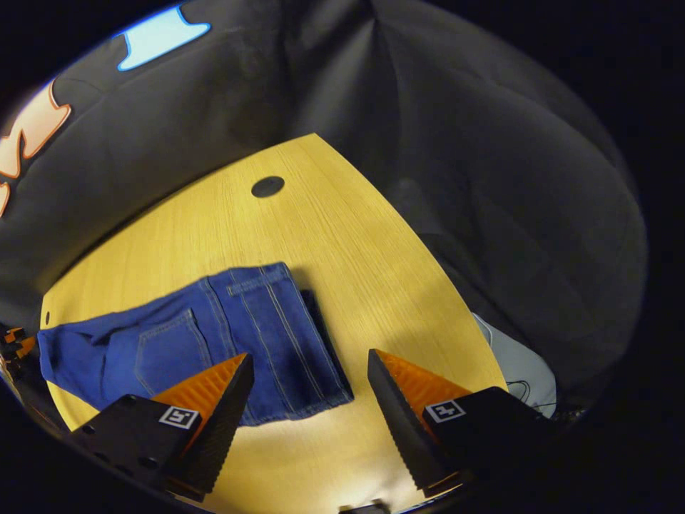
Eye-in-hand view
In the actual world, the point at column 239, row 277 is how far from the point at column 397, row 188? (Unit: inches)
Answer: Around 21.6 inches, point to point.
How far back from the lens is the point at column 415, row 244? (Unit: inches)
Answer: Its depth is about 9.1 inches.
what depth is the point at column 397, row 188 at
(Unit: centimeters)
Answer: About 60.7 centimeters from the camera.
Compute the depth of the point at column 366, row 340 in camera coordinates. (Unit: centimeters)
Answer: It's 18.4 centimeters away.
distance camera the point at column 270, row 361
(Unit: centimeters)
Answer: About 16.4 centimeters from the camera.
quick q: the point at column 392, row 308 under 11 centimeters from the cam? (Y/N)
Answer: N
